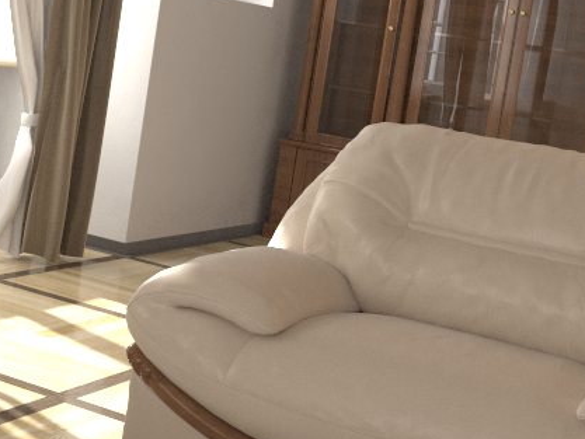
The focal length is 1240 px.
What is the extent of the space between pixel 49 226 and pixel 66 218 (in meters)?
0.25

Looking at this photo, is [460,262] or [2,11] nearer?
[460,262]

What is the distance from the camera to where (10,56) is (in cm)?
585

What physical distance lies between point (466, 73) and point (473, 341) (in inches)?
151

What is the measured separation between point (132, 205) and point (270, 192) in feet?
5.05

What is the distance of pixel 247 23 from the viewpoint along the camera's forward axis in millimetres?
6370

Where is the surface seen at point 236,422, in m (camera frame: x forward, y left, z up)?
(2.64, 0.12, -0.42)

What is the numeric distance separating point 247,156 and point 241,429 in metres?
4.12

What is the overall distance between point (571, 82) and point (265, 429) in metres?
4.08

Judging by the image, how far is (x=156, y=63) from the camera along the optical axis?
5587 millimetres

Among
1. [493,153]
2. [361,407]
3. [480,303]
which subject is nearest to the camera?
[361,407]

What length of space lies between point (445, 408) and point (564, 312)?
21.1 inches

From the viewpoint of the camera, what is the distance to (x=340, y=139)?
6.75 meters

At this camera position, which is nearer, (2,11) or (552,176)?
(552,176)

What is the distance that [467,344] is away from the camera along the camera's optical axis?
2.75m

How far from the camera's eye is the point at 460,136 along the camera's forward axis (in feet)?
10.6

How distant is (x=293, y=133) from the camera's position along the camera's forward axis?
6820 millimetres

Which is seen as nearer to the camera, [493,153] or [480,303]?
[480,303]

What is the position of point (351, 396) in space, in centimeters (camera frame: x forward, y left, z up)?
(254, -11, -35)

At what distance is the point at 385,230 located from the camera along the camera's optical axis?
3.08 m

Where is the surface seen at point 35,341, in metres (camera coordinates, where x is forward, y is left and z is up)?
(3.98, 0.82, -0.39)

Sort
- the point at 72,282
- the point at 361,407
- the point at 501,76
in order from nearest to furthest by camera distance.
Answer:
the point at 361,407 < the point at 72,282 < the point at 501,76

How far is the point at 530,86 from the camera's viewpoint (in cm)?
635
